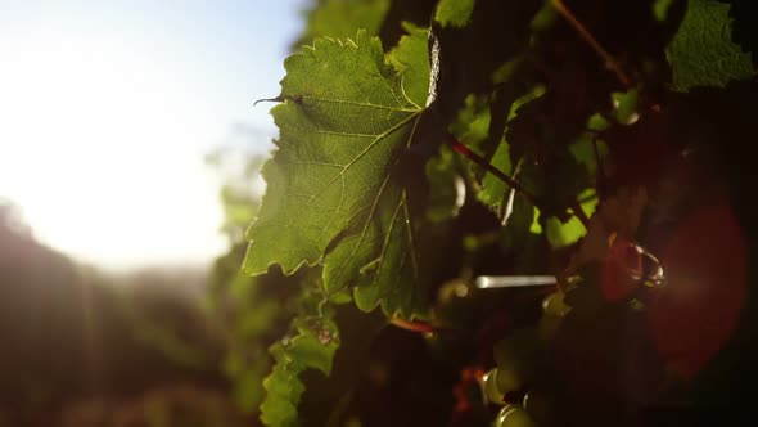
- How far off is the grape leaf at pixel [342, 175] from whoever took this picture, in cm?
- roughly 36.8 centimeters
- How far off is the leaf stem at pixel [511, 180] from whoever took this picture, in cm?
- roughly 36.5 centimeters
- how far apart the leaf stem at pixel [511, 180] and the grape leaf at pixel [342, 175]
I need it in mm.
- roughly 65 millimeters
